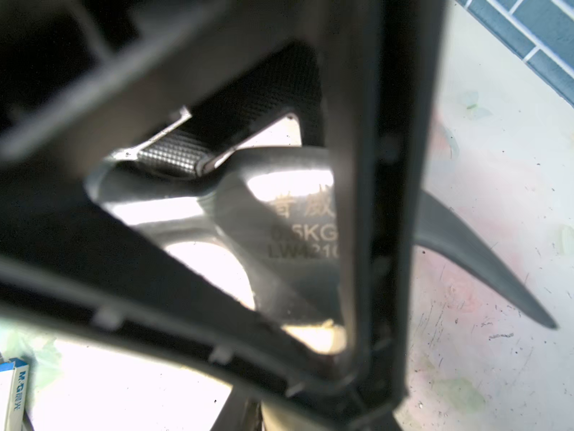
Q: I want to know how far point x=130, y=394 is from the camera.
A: 23.3 centimetres
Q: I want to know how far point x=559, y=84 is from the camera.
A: 34.6 centimetres
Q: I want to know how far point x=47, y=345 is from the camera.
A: 24.6 centimetres
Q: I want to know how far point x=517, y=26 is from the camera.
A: 35.3 centimetres
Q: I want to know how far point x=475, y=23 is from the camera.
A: 36.0 centimetres
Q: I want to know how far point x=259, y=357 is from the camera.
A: 5.0 centimetres
